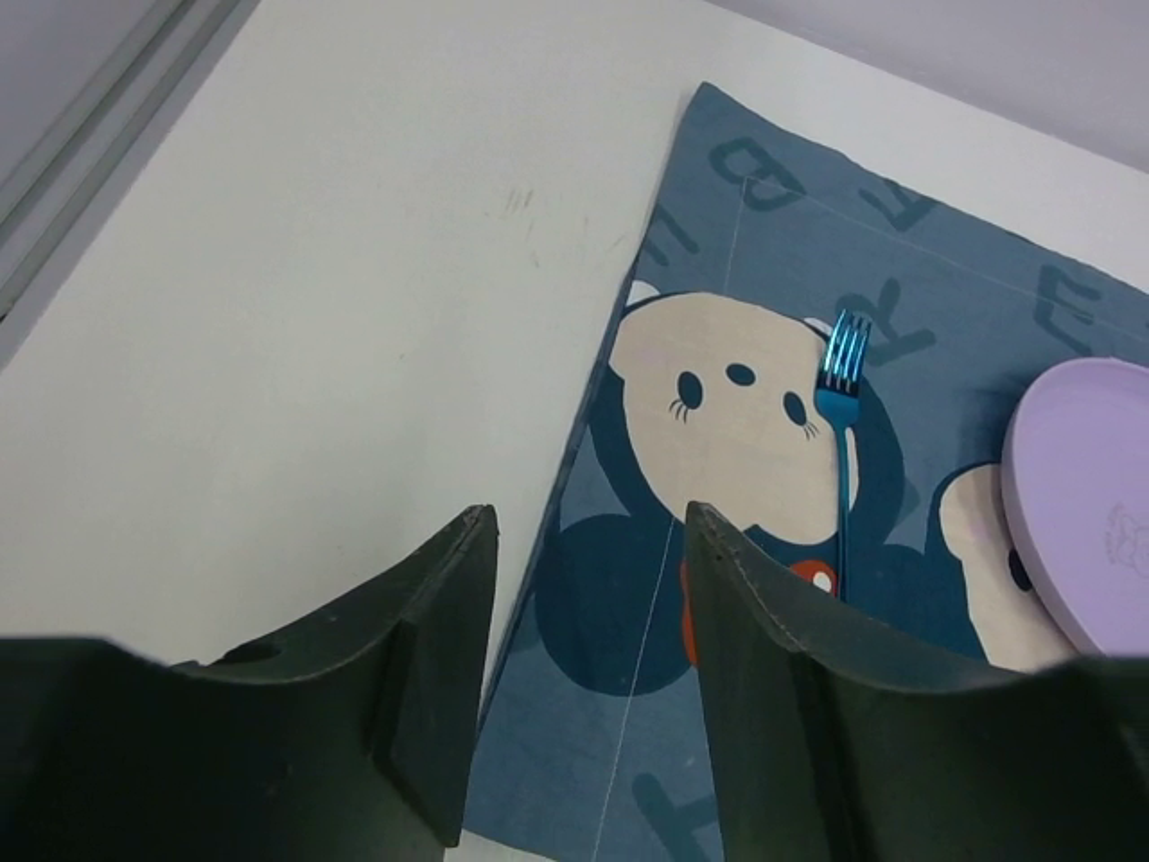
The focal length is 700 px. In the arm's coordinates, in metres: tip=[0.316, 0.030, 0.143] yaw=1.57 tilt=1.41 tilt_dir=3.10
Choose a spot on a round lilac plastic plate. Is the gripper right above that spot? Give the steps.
Round lilac plastic plate: pixel (1074, 458)
Where the gripper would land: (496, 658)
Offset right in the image: about 0.302 m
Offset up in the image: about 0.121 m
Image right, in the arm's axes = (cos(yaw), sin(yaw)) = (cos(1.57), sin(1.57)) = (0.001, 1.000)
Image up, in the arm's axes = (-sin(yaw), cos(yaw)) = (-1.000, 0.001)
Move = offset right * image right + offset up * image up = 0.302 * (0.001, 1.000) + 0.121 * (-1.000, 0.001) = (-0.121, 0.302) m
Goal = tip + move = (0.316, 0.030) + (-0.121, 0.302) = (0.195, 0.332) m
Distance to move = sqrt((-0.121)^2 + 0.302^2) = 0.325 m
Lined up (within 0.02 m)? 0.325 >= 0.02, so no
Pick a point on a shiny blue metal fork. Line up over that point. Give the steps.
Shiny blue metal fork: pixel (839, 372)
Where the gripper would land: (496, 658)
Offset right in the image: about 0.166 m
Offset up in the image: about 0.153 m
Image right, in the arm's axes = (cos(yaw), sin(yaw)) = (cos(1.57), sin(1.57)) = (0.001, 1.000)
Image up, in the arm's axes = (-sin(yaw), cos(yaw)) = (-1.000, 0.001)
Move = offset right * image right + offset up * image up = 0.166 * (0.001, 1.000) + 0.153 * (-1.000, 0.001) = (-0.153, 0.166) m
Goal = tip + move = (0.316, 0.030) + (-0.153, 0.166) = (0.163, 0.196) m
Distance to move = sqrt((-0.153)^2 + 0.166^2) = 0.226 m
Lined up before the move (within 0.02 m)? 0.226 >= 0.02, so no
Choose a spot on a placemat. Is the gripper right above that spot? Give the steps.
Placemat: pixel (772, 234)
Where the gripper would land: (496, 658)
Offset right in the image: about 0.141 m
Offset up in the image: about 0.245 m
Image right, in the arm's axes = (cos(yaw), sin(yaw)) = (cos(1.57), sin(1.57)) = (0.001, 1.000)
Image up, in the arm's axes = (-sin(yaw), cos(yaw)) = (-1.000, 0.001)
Move = offset right * image right + offset up * image up = 0.141 * (0.001, 1.000) + 0.245 * (-1.000, 0.001) = (-0.245, 0.141) m
Goal = tip + move = (0.316, 0.030) + (-0.245, 0.141) = (0.071, 0.171) m
Distance to move = sqrt((-0.245)^2 + 0.141^2) = 0.283 m
Lined up (within 0.02 m)? 0.283 >= 0.02, so no
